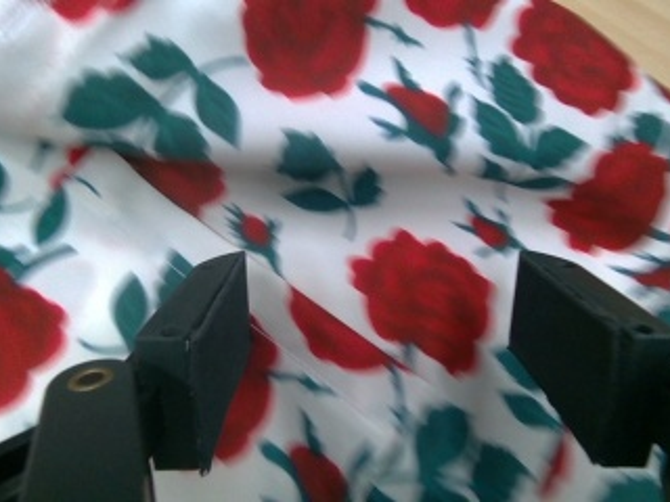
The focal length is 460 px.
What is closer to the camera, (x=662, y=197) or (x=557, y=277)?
(x=557, y=277)

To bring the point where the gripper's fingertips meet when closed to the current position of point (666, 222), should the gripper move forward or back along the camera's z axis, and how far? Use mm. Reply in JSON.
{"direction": "forward", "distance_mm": 19}

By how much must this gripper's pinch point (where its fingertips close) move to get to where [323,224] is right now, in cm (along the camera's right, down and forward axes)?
(-1.3, -1.6, 0.9)

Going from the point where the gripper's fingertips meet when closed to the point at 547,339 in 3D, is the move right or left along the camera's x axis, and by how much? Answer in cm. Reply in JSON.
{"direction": "right", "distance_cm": 3.0}

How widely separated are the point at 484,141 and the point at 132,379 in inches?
4.06

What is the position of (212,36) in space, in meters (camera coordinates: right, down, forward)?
(-0.031, -0.054, 0.115)

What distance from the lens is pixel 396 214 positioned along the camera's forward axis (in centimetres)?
12.6

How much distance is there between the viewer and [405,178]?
12.5cm

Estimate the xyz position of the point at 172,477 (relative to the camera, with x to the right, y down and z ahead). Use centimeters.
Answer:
(-2.9, 4.1, 8.1)

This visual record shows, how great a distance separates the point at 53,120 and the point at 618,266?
0.519 ft

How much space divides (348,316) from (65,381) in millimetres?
66

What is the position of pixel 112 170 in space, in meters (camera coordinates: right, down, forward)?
(-0.057, -0.021, 0.116)

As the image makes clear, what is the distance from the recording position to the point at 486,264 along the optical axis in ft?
0.411

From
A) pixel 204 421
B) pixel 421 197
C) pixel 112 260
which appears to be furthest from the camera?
pixel 421 197

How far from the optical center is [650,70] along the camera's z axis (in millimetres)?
163

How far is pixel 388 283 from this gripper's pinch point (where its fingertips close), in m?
0.007

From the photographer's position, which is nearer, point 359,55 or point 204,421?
point 204,421

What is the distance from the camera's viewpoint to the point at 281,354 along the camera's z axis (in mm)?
109

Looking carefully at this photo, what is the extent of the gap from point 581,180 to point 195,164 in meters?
0.106

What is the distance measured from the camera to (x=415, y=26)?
0.125m

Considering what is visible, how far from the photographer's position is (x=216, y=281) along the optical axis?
81 millimetres

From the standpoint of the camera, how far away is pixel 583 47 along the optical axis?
130mm

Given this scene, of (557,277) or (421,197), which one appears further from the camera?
(421,197)

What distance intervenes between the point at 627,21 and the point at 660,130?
67 millimetres

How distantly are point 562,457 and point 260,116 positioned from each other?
114mm

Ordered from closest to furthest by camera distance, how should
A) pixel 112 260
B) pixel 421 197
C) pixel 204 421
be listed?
pixel 204 421 < pixel 112 260 < pixel 421 197

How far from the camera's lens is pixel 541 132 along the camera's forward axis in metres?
0.125
